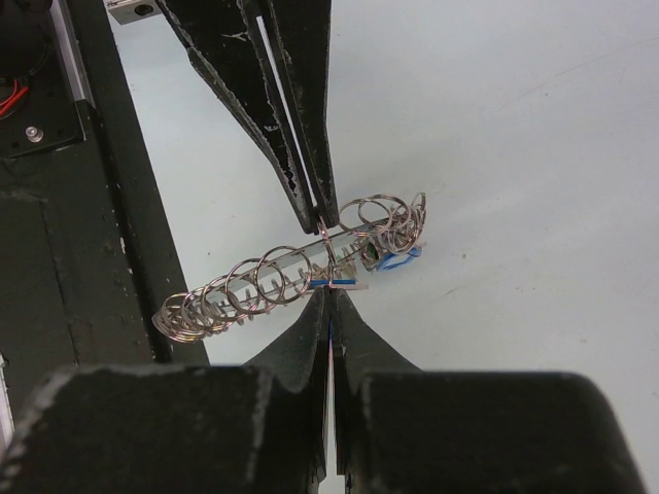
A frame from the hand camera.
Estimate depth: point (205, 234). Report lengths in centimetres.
36.6 centimetres
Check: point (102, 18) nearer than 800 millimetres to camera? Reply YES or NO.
YES
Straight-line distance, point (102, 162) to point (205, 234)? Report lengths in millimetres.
121 millimetres
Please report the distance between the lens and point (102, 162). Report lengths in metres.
0.374 metres
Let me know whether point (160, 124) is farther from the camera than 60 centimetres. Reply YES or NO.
NO
